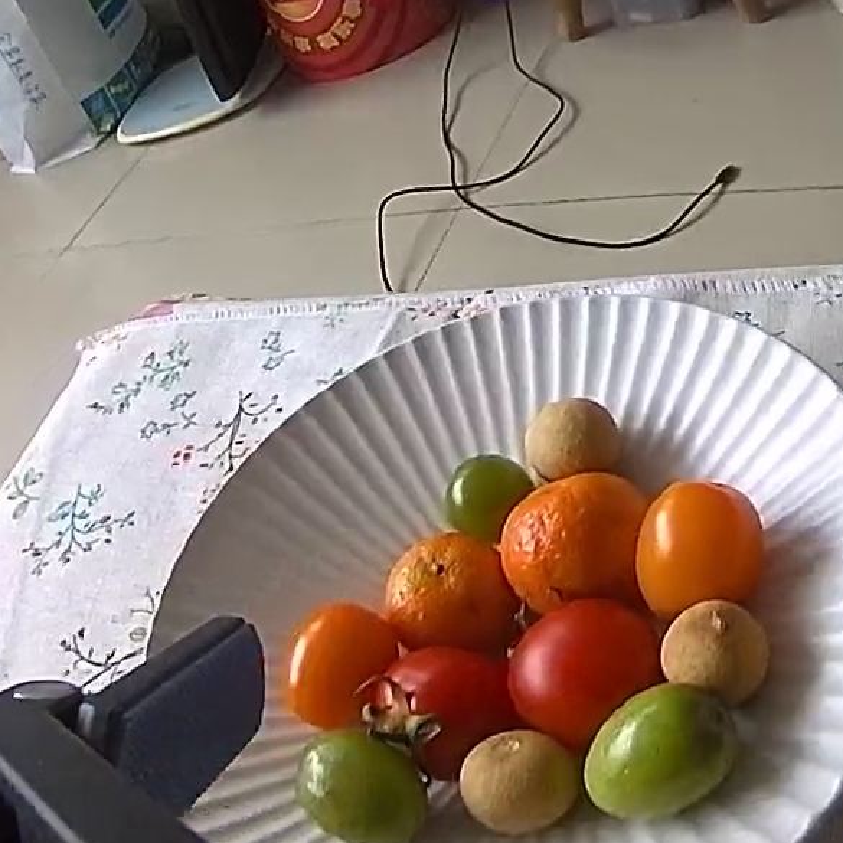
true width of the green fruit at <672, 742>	3.0 centimeters
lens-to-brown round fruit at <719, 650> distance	21.9 centimeters
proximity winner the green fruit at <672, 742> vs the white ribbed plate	The green fruit
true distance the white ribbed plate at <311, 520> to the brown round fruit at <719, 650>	13.7 centimeters
